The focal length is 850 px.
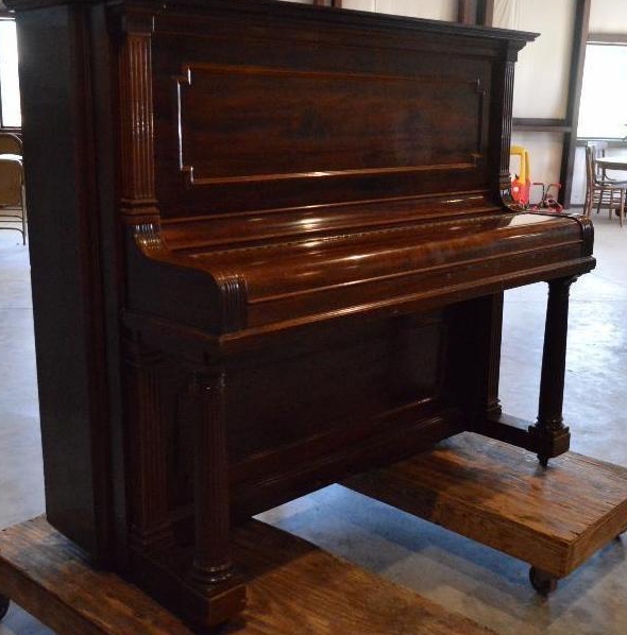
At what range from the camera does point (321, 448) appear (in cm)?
230

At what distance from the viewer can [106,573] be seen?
1.86 m

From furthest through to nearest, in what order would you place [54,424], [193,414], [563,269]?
[563,269] → [54,424] → [193,414]

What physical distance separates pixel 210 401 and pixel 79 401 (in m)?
0.41

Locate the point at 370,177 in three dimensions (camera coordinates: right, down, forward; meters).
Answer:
(0.14, -0.36, 2.15)

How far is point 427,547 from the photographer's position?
2434 millimetres

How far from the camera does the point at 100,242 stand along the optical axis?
1.69 m

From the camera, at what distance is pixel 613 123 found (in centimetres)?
1045

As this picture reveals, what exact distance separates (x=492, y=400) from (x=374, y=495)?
0.56 m

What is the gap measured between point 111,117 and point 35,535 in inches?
40.6

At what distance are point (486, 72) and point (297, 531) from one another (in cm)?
145

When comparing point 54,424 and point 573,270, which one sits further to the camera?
point 573,270

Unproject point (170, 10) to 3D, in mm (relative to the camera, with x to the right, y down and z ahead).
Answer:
(-275, -592, 1623)

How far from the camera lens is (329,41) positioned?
77.2 inches

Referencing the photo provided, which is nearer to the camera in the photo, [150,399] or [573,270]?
[150,399]

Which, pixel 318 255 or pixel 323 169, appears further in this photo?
pixel 323 169

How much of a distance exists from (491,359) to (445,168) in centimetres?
68

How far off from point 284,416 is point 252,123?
2.46 ft

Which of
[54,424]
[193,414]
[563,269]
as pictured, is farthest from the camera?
[563,269]

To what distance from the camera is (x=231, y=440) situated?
205 centimetres

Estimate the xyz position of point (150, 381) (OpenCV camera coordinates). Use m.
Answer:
(-0.34, 0.13, 1.75)

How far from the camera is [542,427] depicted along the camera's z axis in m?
2.55

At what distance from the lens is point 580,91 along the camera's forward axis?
10124 mm
